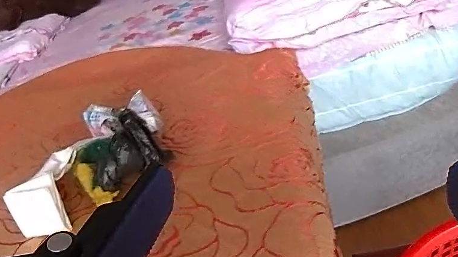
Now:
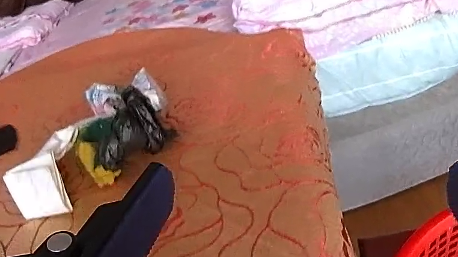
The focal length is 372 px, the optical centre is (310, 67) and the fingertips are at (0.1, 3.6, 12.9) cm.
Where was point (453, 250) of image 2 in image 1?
out of view
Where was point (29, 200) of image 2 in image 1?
[29, 219]
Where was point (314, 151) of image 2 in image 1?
[307, 172]
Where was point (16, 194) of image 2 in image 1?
[16, 213]
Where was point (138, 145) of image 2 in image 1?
[136, 167]
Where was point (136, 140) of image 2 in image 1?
[133, 162]
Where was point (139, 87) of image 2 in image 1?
[135, 110]
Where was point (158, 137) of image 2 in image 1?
[155, 159]
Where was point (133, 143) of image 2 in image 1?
[131, 165]
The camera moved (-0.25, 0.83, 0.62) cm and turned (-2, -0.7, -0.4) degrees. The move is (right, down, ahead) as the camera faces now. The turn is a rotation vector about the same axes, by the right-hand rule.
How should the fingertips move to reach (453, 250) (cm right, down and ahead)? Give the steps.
Match in image 1: out of view, so can't triangulate
Depth ≈ 27.7 cm
Right of the camera ≈ 12.4 cm
Down from the camera ≈ 15.9 cm
From the fingertips = (right, down, depth) − fingertips = (12.4, 15.9, 27.7) − (0.1, 3.6, 12.9) = (12.3, 12.3, 14.8) cm
Is that point where the fingertips would close? no
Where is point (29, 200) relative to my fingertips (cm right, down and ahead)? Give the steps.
Match in image 1: (29, 219)
Lens distortion: too large to triangulate
Depth ≈ 21.7 cm
Right of the camera ≈ -22.3 cm
Down from the camera ≈ 10.6 cm
From the fingertips = (right, down, depth) − fingertips = (-22.3, 10.6, 21.7) − (0.1, 3.6, 12.9) = (-22.4, 7.0, 8.8) cm
Is that point where the fingertips would close? no
